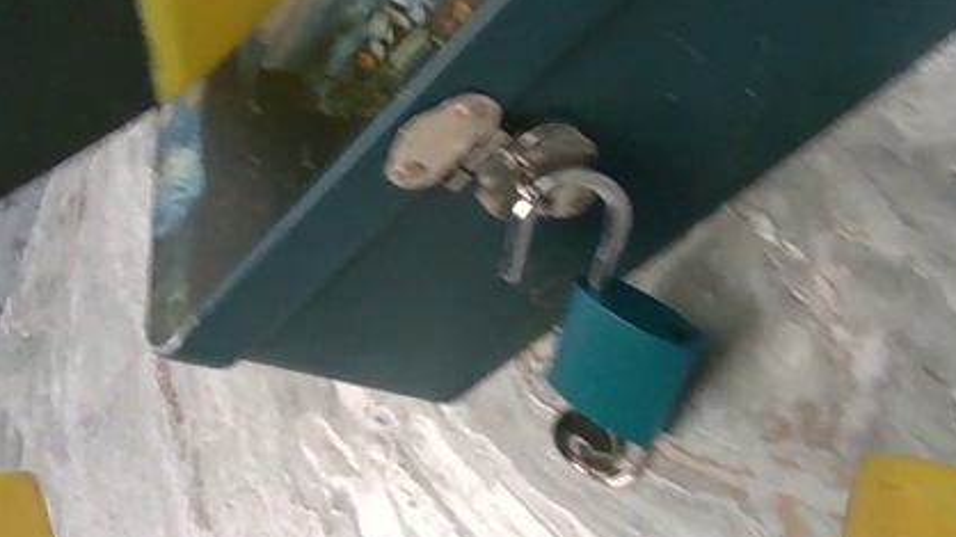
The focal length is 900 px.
If a grasp were aimed at the exact centre of this view, on which side of the gripper would the padlock at column 623, row 355 be, left or right?
right

If rows were numbered upward starting from the bottom edge, which of the padlock at column 623, row 355 or the shackle at column 584, row 222 would be in a lower-numbered row?
the padlock

If the goal is to get the padlock at column 623, row 355 nearer the photo's vertical midline, should I tap its right or left side?
right

